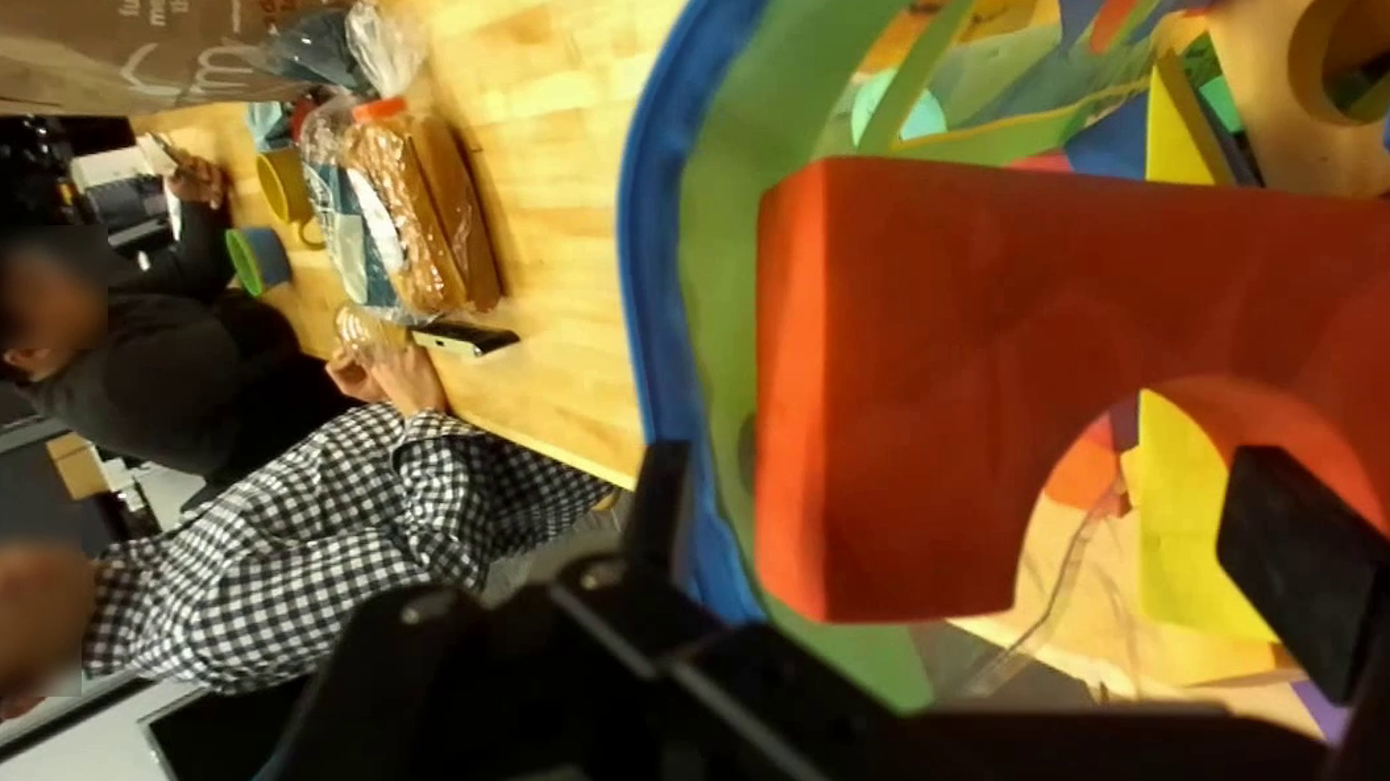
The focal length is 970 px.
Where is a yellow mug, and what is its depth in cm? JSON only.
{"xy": [282, 162], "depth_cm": 113.2}
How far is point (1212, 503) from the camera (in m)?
0.246
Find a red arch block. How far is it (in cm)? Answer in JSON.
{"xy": [990, 296], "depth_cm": 15.9}
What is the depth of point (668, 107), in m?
0.145
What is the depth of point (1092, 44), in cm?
23.7
